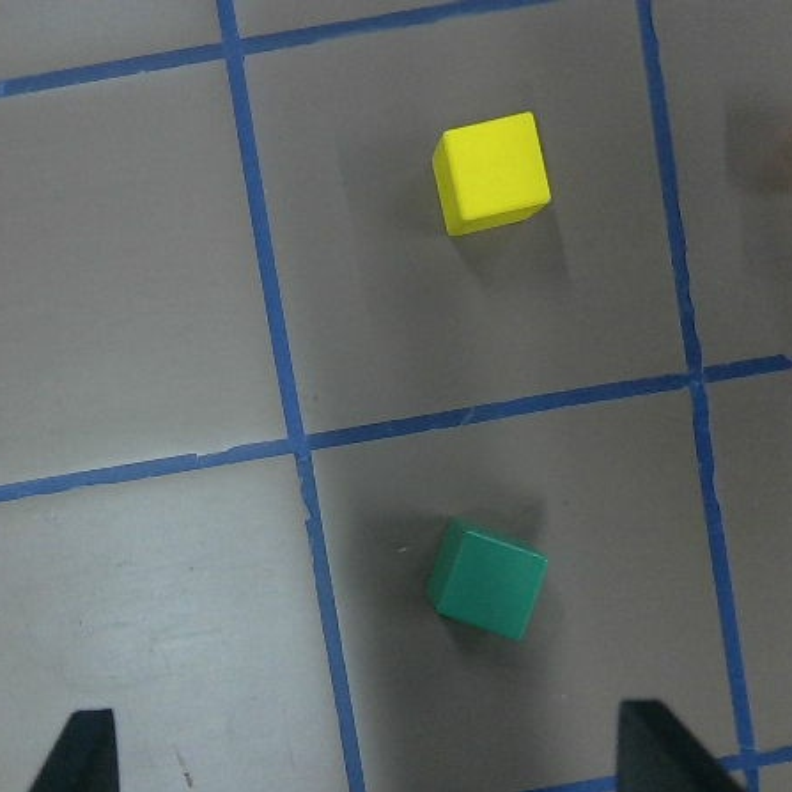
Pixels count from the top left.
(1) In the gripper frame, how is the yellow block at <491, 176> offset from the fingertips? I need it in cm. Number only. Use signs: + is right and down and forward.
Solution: [8.9, -16.0, 30.0]
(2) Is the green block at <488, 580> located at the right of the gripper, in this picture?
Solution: yep
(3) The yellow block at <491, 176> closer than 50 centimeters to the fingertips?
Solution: yep
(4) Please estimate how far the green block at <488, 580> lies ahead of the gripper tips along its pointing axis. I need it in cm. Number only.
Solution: 28.3
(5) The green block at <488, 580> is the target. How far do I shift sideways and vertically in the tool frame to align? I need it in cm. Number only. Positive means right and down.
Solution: [8.9, 5.7]
